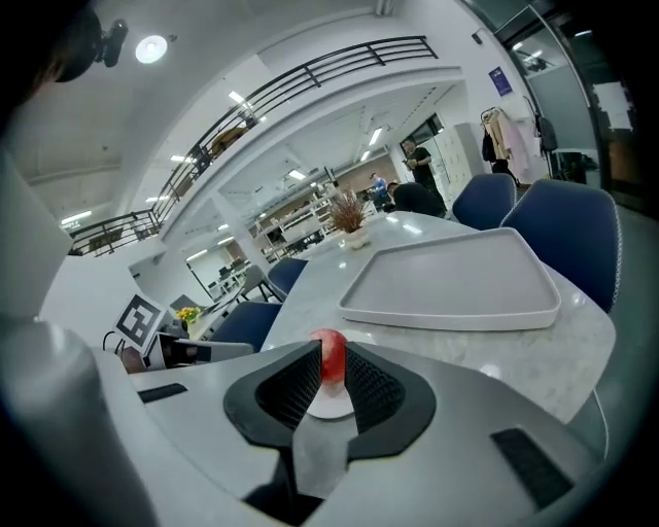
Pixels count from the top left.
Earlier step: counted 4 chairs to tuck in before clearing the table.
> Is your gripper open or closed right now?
My gripper is partly closed, with its jaws around a red object.
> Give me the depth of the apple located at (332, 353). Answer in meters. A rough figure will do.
Around 0.2 m.
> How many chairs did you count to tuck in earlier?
4 chairs
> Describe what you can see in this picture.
A gripper with black jaws is around a red, rounded object at a white marble-look table holding a large pale tray, with blue chairs around it and an open office with an upper railing behind.
